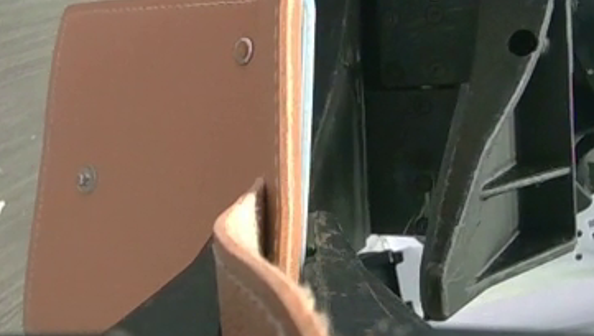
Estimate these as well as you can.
Calculate the distance from the spot at (147, 150) to the spot at (454, 178). Measure in millimeters. A rough figure will do. Tell me briefly.
Somewhere around 76 millimeters.
Which of the spot at (147, 150) or the spot at (351, 261) is the shorter distance from the camera? Answer in a sentence.
It looks like the spot at (351, 261) is nearer.
Is the camera more than 84 millimeters away from the spot at (454, 178)? (Y/N)
Y
